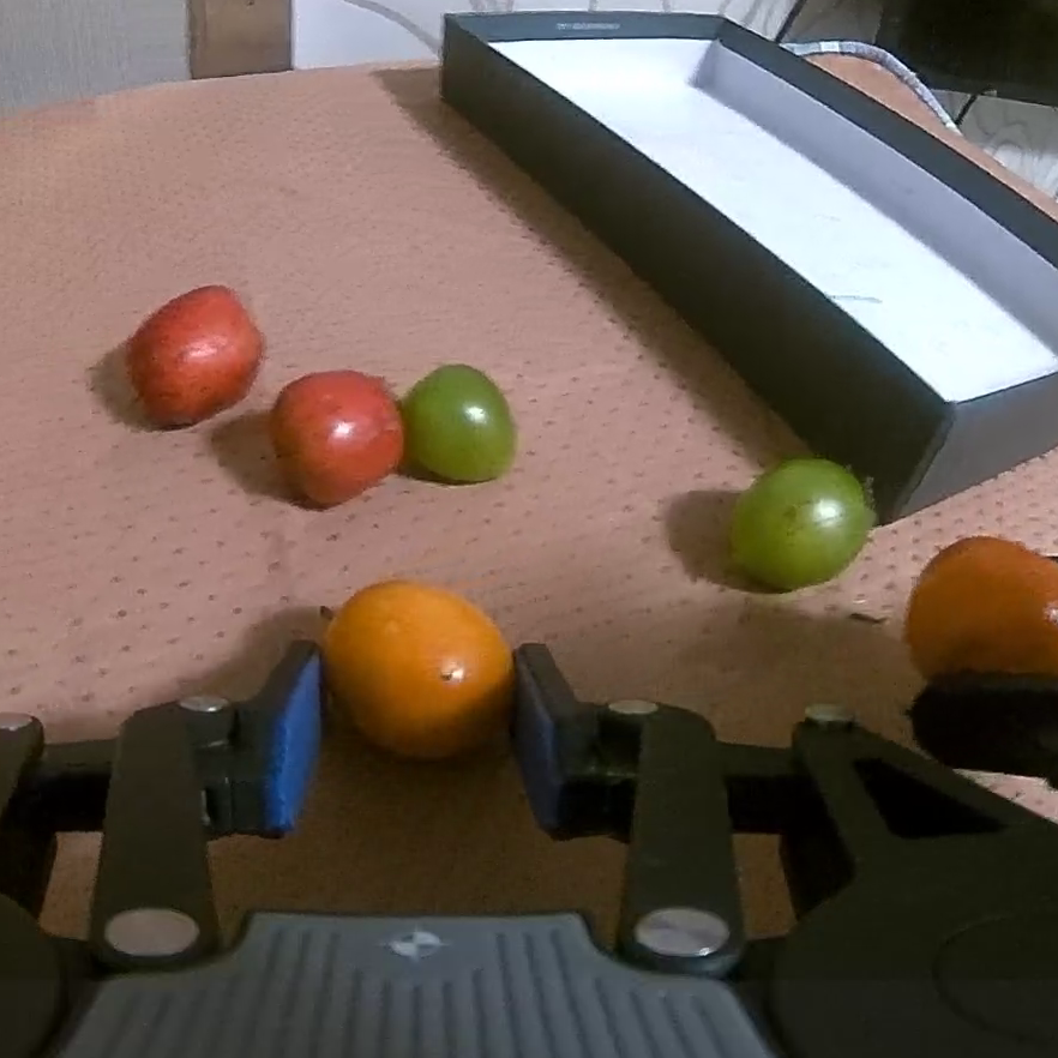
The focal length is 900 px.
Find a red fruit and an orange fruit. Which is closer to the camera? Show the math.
Red fruit: pixel (197, 350), depth ≈ 21.4 cm
Orange fruit: pixel (418, 665), depth ≈ 14.1 cm
Compare the depths: 14.1 < 21.4
Closer to the camera: orange fruit
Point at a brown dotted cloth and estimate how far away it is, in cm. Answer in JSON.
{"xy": [24, 551], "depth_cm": 19.4}
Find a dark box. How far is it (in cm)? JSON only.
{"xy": [890, 296], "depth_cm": 30.6}
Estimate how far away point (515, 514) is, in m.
0.213
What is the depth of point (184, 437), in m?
0.226
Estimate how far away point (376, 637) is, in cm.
14.5
